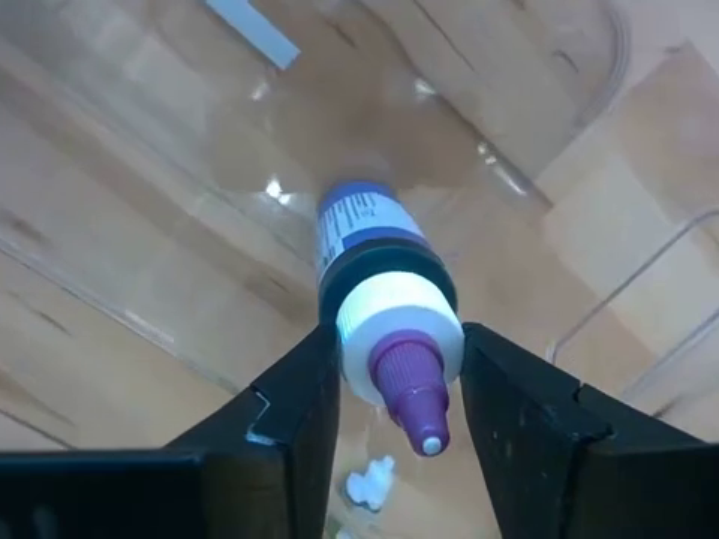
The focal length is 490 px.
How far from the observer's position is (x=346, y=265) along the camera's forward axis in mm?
115

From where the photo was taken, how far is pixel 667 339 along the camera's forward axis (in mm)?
225

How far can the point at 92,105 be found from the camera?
0.571 feet

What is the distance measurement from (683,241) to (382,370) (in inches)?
6.94

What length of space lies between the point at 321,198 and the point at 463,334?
10.5 cm

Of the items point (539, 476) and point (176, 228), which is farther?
point (176, 228)

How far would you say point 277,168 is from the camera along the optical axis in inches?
7.31

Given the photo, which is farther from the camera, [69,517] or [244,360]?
[244,360]

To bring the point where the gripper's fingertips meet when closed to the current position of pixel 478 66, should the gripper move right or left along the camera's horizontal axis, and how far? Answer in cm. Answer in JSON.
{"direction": "right", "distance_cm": 3.1}

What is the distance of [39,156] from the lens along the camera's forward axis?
0.589 ft

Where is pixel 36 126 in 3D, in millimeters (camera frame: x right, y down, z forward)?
(-116, -52, 176)

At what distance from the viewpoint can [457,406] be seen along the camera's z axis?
23.4 centimetres

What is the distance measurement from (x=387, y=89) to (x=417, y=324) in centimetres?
10.8

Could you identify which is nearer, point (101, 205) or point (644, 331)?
point (101, 205)

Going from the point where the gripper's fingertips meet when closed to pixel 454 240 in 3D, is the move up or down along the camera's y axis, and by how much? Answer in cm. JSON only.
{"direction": "up", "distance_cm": 3.0}

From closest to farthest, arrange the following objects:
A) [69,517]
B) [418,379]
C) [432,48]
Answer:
1. [69,517]
2. [418,379]
3. [432,48]

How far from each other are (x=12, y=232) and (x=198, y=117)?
0.288ft

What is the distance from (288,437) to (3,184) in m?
0.18

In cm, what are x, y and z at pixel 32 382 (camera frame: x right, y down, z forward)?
(-14.5, 5.0, 21.6)

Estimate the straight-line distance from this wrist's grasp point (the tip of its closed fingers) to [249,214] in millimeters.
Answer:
107

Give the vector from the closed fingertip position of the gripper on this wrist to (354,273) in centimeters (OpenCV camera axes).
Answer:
(-1.3, -1.8, 0.5)

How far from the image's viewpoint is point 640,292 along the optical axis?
0.704ft

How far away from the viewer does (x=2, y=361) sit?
0.21m

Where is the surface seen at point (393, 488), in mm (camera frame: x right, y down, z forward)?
(17, 113, 250)

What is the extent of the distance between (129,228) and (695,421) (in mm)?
283

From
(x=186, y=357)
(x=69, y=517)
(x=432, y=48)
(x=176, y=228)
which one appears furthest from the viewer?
(x=186, y=357)

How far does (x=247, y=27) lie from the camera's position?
0.547 feet
